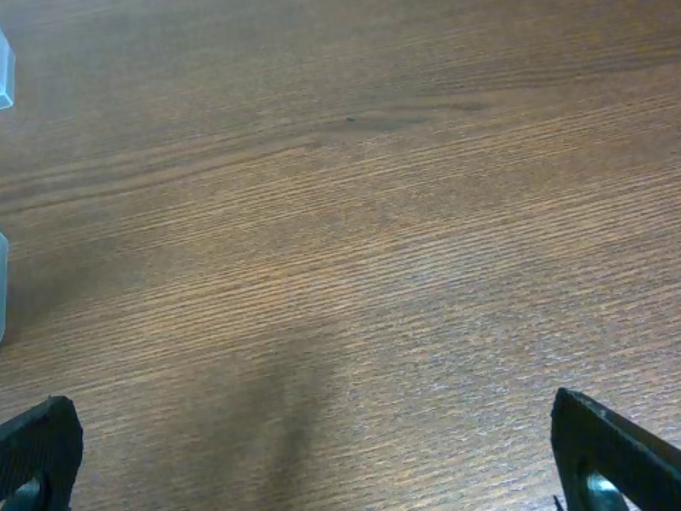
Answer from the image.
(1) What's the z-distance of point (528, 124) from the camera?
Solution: 0.266 m
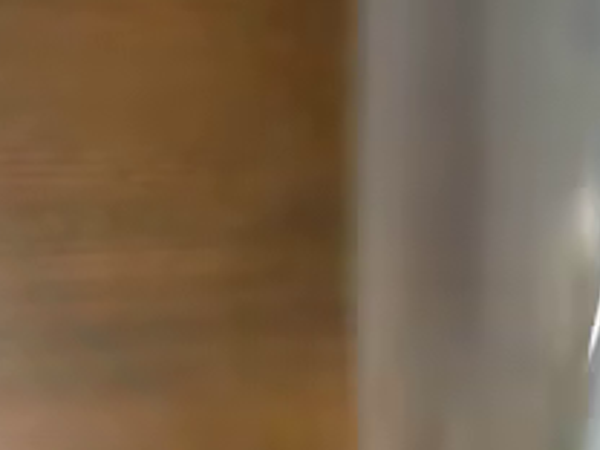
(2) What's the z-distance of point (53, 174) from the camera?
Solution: 0.180 m
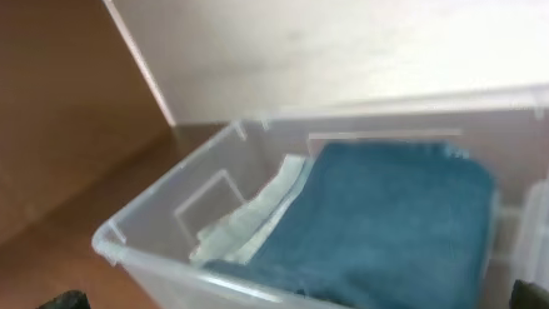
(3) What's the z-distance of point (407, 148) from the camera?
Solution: 0.411 m
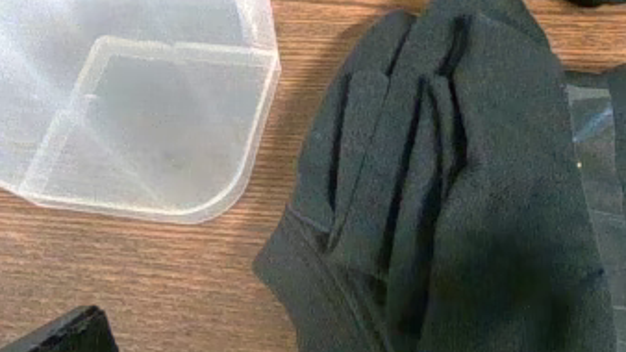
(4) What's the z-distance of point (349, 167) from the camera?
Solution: 0.171 m
